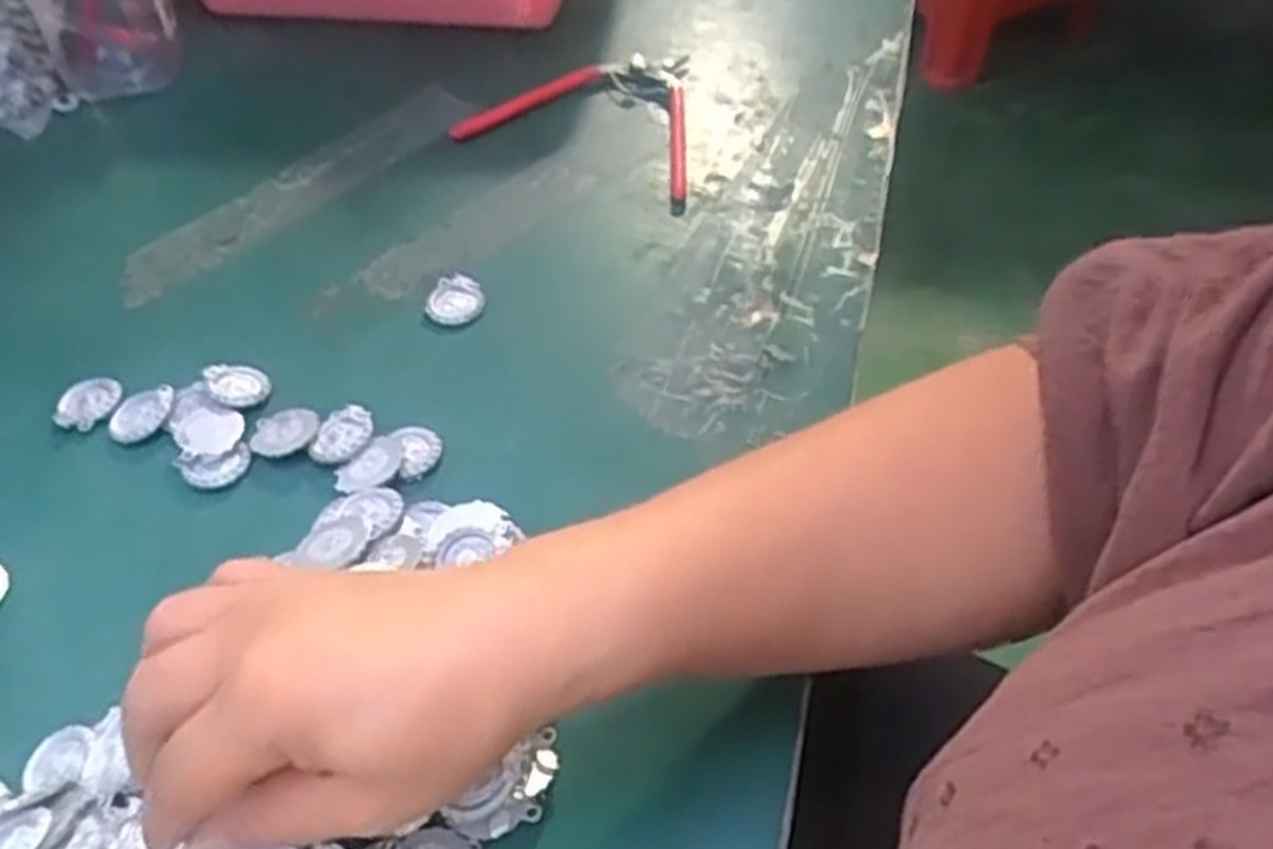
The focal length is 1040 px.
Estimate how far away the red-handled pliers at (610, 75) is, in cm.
58.6
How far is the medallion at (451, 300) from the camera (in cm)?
50.0
